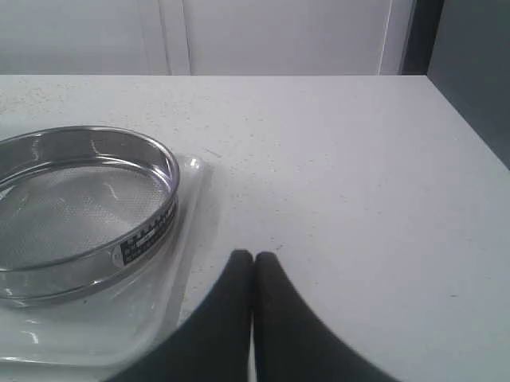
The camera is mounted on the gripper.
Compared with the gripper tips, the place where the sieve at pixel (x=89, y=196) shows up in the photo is higher.
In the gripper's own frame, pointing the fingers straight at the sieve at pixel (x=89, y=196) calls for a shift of 17.5 centimeters left and 10.2 centimeters down.
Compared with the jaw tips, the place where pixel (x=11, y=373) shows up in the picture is lower.
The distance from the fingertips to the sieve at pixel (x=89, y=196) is 35.8 centimeters.
